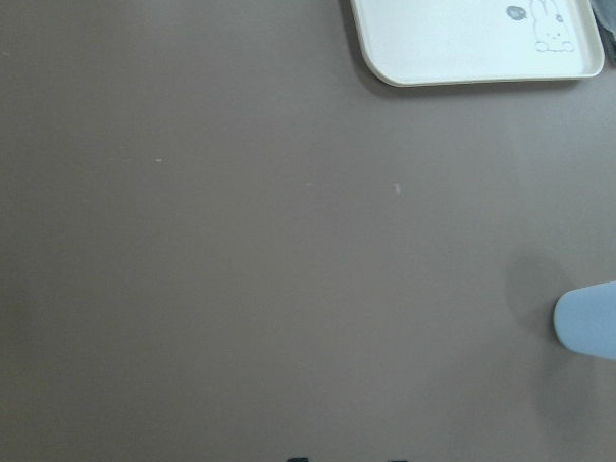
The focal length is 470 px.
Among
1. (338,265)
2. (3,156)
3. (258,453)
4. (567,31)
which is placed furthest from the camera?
(567,31)

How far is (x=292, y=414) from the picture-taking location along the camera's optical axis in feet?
1.099

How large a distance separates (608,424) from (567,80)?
35.3cm

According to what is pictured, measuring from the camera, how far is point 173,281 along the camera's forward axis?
0.322 m

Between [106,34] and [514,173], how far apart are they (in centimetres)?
37.0

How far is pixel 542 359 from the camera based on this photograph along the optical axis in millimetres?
427

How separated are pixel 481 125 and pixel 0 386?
430 mm

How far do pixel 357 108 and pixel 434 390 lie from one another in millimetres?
241

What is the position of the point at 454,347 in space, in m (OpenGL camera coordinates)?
(0.123, -0.097, -0.395)

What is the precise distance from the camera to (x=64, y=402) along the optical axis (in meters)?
0.286

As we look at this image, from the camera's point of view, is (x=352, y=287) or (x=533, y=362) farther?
(x=533, y=362)

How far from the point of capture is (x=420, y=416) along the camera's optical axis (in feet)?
1.220

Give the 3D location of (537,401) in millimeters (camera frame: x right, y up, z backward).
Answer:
(204, -151, -417)

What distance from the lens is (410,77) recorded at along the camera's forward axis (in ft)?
1.393

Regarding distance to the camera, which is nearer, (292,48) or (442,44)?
(292,48)

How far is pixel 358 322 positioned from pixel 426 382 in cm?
7.7

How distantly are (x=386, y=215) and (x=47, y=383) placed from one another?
0.876ft

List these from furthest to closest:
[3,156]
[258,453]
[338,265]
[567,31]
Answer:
[567,31] > [338,265] > [258,453] > [3,156]

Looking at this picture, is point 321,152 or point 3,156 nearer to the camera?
point 3,156

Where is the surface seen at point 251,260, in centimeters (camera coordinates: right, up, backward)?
(-4.1, -2.1, -34.4)

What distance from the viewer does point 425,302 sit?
393mm

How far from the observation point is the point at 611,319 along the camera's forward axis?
1.227 ft

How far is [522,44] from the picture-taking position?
0.488 meters
